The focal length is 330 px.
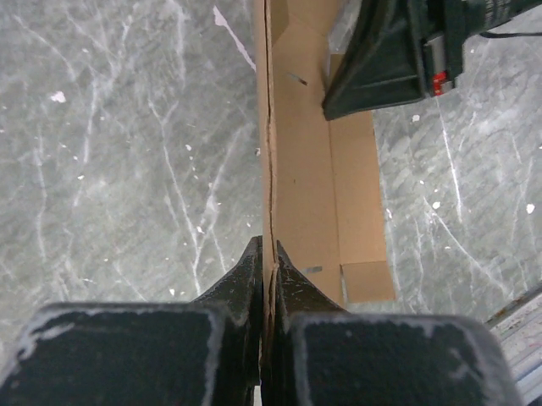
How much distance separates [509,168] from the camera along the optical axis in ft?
1.163

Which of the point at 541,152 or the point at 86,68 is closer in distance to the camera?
the point at 86,68

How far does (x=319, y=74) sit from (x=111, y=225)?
10.07 inches

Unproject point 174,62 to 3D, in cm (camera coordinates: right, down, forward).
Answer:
(-9.7, -14.4, 33.1)

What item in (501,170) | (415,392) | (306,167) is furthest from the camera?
(501,170)

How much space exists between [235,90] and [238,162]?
73 mm

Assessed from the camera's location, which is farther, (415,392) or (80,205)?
(80,205)

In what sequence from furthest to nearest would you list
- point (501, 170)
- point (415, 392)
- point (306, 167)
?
1. point (501, 170)
2. point (306, 167)
3. point (415, 392)

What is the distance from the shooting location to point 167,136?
33.0cm

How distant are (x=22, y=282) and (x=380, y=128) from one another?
389 mm

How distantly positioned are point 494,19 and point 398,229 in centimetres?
19.7

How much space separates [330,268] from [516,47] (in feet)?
1.033

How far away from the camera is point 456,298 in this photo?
34.8cm

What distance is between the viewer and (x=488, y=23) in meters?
0.215

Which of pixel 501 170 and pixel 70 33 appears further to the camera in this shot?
pixel 501 170

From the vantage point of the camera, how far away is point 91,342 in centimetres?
3.9

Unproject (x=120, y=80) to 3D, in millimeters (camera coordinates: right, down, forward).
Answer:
(-149, -124, 327)

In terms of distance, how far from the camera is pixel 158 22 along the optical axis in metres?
0.331

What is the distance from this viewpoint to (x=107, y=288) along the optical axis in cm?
32.4

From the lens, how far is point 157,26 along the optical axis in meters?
0.331

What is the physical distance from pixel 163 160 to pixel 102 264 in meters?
0.119

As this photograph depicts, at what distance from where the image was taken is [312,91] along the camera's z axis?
1.073 ft

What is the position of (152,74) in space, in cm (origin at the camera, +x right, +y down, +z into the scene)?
(-11.7, -13.1, 33.0)
